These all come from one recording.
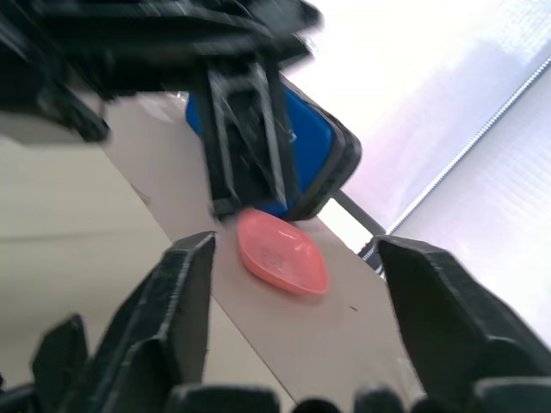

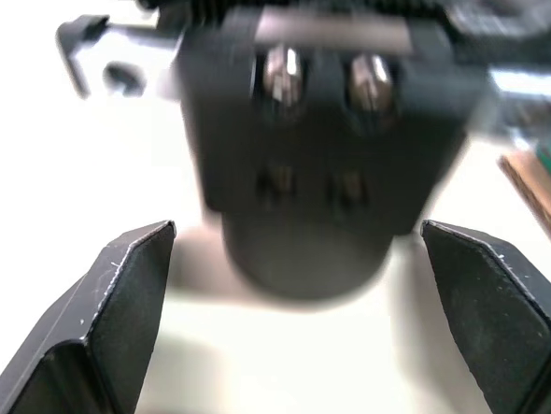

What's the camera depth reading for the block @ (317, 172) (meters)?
0.052m
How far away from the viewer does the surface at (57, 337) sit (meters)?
0.056m
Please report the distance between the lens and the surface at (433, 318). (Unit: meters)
0.091m
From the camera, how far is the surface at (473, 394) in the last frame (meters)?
0.079m
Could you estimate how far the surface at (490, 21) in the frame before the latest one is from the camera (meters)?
0.762m
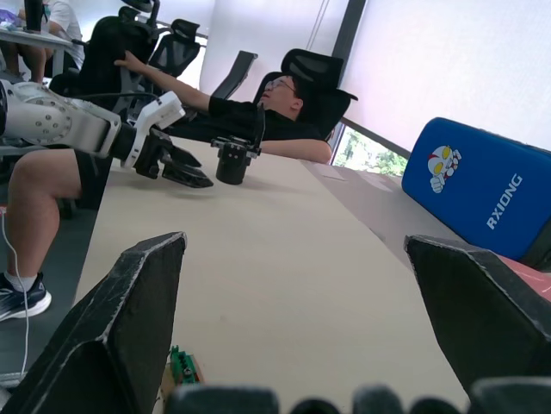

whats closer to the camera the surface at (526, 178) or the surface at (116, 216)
The surface at (116, 216)
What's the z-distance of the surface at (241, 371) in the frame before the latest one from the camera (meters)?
0.082m
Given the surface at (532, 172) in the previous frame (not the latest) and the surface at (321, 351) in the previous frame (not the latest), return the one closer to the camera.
The surface at (321, 351) in the previous frame (not the latest)
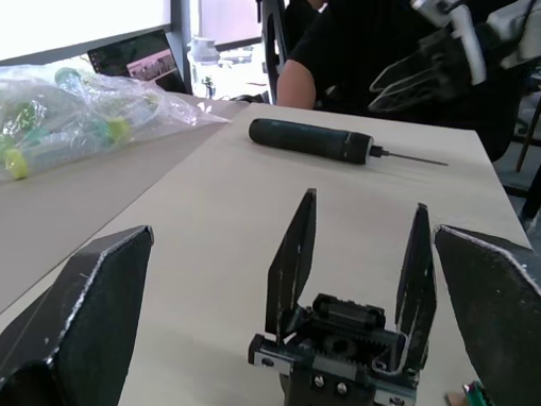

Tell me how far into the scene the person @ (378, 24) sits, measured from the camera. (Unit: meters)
0.899m
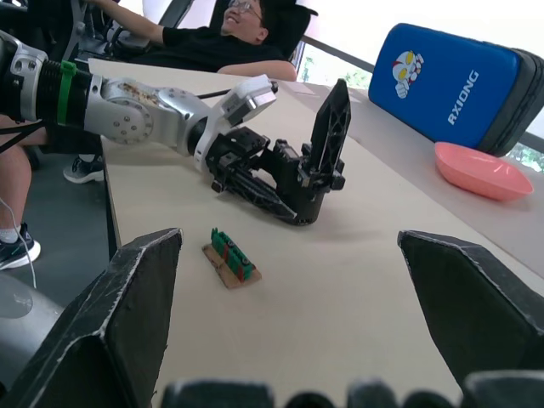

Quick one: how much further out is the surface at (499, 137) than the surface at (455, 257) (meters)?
0.531m
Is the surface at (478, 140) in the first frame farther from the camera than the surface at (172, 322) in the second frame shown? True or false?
True
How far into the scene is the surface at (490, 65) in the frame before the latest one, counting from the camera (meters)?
0.449m
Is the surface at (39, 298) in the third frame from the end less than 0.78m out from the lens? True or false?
False
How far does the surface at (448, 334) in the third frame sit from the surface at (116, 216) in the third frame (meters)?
0.372m
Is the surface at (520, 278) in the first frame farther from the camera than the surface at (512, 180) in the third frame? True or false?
True
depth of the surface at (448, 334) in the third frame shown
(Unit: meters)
0.084m
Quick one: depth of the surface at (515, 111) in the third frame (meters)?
0.924m
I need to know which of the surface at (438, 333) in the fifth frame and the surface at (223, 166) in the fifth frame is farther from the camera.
The surface at (223, 166) in the fifth frame
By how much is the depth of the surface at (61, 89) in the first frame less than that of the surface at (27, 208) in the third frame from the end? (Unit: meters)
0.803m
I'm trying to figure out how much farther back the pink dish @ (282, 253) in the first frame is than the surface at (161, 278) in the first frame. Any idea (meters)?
0.428m
